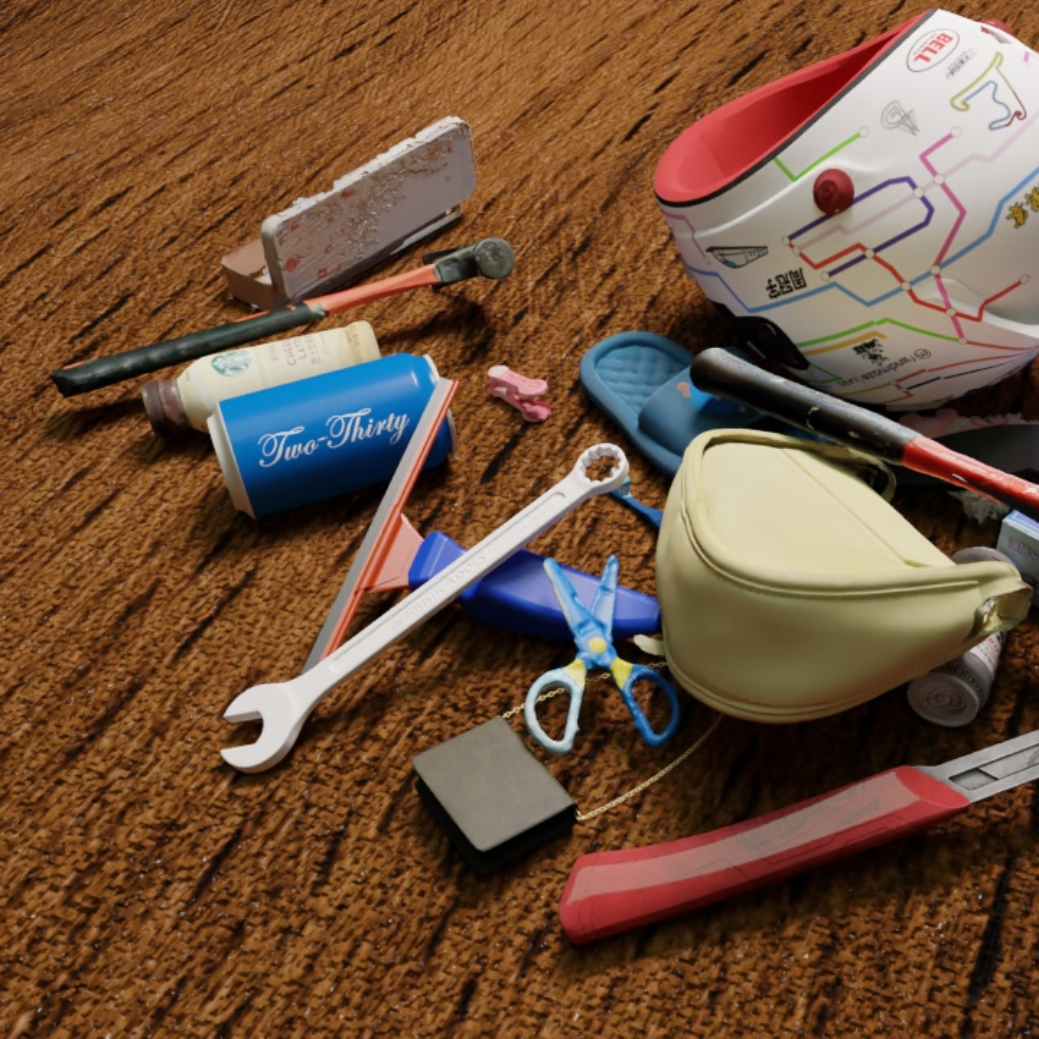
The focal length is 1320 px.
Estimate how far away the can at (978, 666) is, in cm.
73.1
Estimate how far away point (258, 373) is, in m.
0.906
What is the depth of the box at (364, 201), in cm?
109.1
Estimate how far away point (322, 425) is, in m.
0.829
